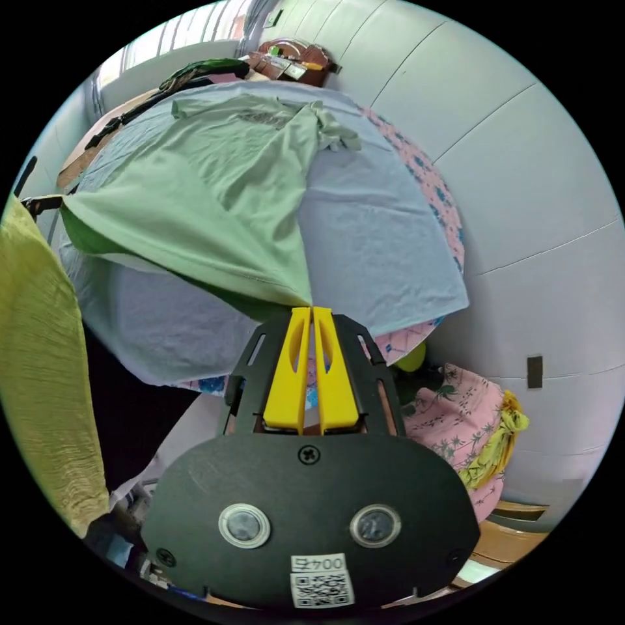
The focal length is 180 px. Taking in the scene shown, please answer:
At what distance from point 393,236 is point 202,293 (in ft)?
1.434

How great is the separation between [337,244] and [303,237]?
7.3 centimetres

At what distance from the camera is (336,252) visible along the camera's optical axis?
1.144 ft

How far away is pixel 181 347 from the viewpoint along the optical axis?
9.61 inches

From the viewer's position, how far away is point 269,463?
0.042 meters

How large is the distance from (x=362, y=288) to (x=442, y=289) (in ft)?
0.893

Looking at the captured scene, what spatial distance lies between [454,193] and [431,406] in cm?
115.5

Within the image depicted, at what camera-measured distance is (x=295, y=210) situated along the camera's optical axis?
1.056 feet

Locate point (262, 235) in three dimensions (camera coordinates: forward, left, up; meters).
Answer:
(0.291, 0.083, 0.141)

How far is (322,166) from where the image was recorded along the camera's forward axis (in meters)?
0.376

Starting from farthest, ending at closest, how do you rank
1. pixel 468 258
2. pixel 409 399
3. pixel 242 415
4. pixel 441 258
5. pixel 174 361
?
pixel 409 399 > pixel 468 258 > pixel 441 258 > pixel 174 361 > pixel 242 415

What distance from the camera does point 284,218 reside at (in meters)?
0.305

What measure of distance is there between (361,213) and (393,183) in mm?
226

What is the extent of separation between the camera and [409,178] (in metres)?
0.479

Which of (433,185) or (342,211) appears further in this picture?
(433,185)

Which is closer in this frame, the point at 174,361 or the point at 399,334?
the point at 174,361

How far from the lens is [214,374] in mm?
252

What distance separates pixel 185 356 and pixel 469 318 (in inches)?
51.86

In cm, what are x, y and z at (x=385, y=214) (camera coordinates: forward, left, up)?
(40.8, -19.6, 26.5)

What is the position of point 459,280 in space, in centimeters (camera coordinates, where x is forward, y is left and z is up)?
(45.4, -46.7, 11.4)

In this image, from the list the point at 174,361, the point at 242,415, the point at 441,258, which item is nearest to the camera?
the point at 242,415

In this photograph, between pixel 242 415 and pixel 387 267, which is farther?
pixel 387 267

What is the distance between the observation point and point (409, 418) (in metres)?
0.858
